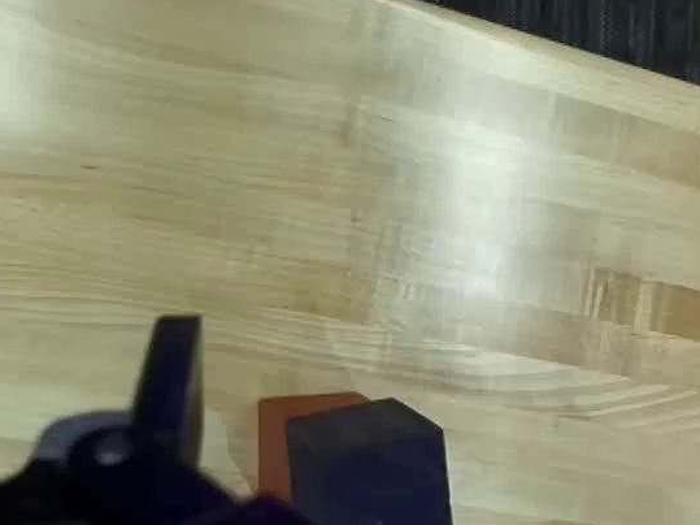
Prompt: For this image, determine the depth of the blue block @ (373, 484).
Response: 36.0 centimeters from the camera.

Prompt: I'd like the distance from the camera to the orange block @ (274, 443).
Response: Its depth is about 42.3 centimeters.

Prompt: I want to know how far the orange block @ (274, 443) is from the blue block @ (373, 484).
Response: approx 7.5 centimeters

Prompt: How much more distant than the surface at (188, 442) is the surface at (442, 165)?
Response: My estimate is 33.3 centimeters.

Prompt: Is the surface at (192, 173) out past 60 centimeters from the camera?
Response: No

Prompt: Using depth, how far is the surface at (188, 442) from the surface at (468, 196)?
Response: About 35.2 centimeters.

Prompt: How far does the camera sit from the surface at (147, 24)?
Response: Looks like 41.2 centimeters.

